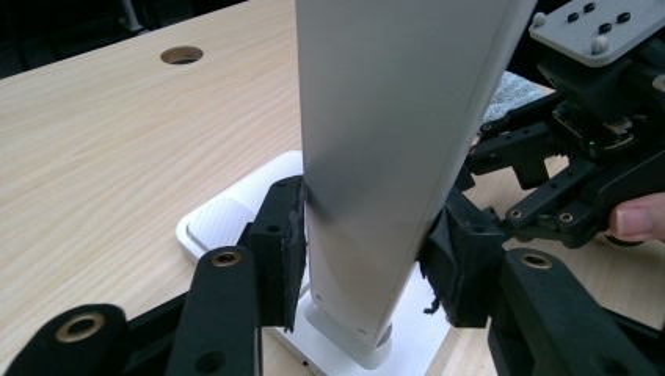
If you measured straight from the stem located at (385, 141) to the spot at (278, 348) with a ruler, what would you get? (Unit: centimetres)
approximately 15.6 cm

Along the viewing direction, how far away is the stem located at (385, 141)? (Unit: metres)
approximately 0.072 m

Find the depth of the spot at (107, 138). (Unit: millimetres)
approximately 296 mm

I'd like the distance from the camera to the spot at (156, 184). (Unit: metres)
approximately 0.263 m

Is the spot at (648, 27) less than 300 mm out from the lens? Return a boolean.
true

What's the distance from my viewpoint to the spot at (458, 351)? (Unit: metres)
approximately 0.191 m

